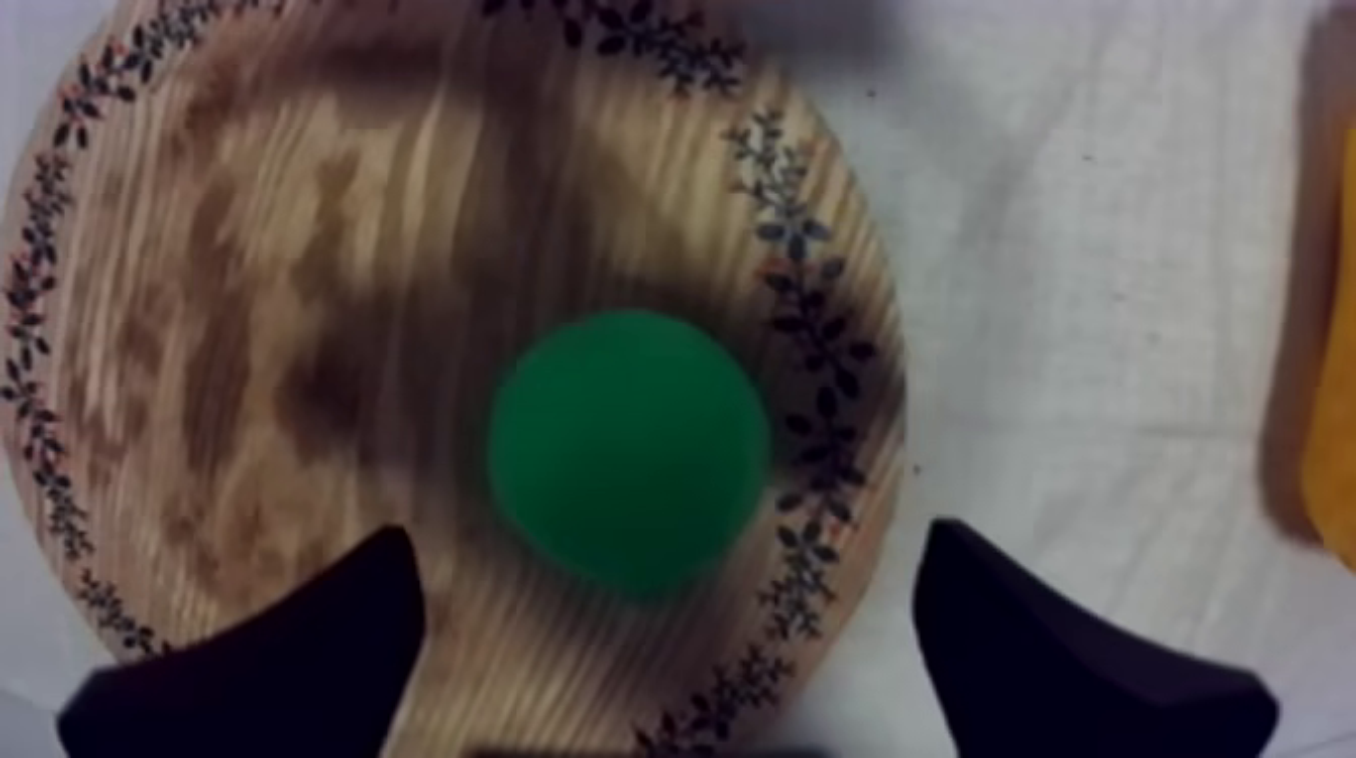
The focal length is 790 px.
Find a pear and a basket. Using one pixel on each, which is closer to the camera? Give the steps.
Pear: at (632, 450), depth: about 16.1 cm
Basket: at (1320, 434), depth: about 21.7 cm
Depths: 16.1 < 21.7
Closer to the camera: pear
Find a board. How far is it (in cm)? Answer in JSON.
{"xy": [285, 343], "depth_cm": 20.4}
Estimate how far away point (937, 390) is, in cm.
21.8
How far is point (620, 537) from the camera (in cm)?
16.8
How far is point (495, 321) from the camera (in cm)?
20.5
